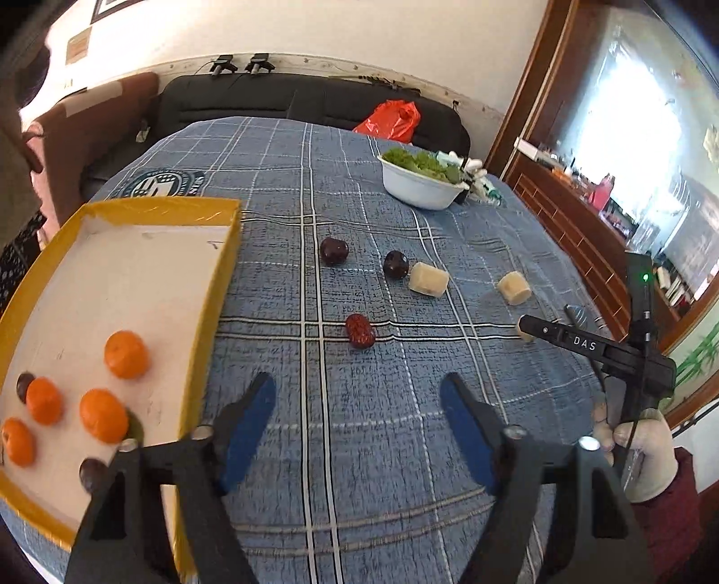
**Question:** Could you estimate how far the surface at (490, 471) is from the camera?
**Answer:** Looks like 0.063 meters.

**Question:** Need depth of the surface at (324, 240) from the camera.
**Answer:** About 0.274 meters.

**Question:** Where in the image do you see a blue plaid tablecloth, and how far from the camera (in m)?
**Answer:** (382, 449), 0.166 meters

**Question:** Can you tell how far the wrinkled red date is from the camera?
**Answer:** I'd estimate 0.214 meters.

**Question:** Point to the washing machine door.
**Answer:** I can't find the washing machine door in this picture.

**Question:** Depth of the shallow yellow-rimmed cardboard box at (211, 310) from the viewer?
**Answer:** The depth is 0.174 meters.

